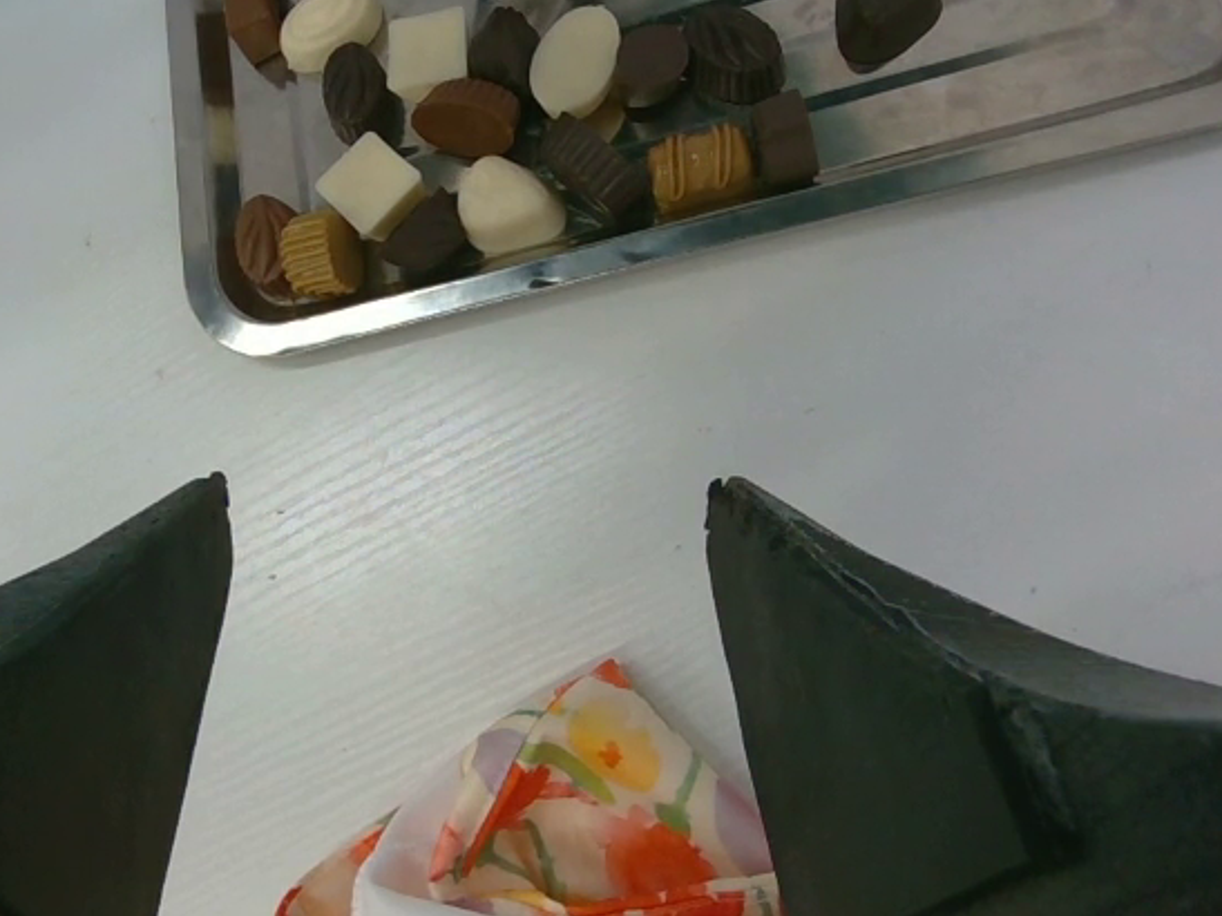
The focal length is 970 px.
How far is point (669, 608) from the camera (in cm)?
27.5
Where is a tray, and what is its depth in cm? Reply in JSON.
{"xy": [1140, 16], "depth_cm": 28.1}
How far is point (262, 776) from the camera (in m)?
0.295
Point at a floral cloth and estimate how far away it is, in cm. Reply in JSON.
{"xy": [602, 829], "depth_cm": 25.3}
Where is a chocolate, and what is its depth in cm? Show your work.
Position in the image: (733, 39)
Edges: (734, 7), (734, 103)
Apparent size = 103 - 7 = 96 px
Physical size ≈ 3.0 cm
Distance = focal length · physical size / apparent size = 970 · 3.0 / 96 = 30.3 cm
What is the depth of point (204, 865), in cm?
29.3
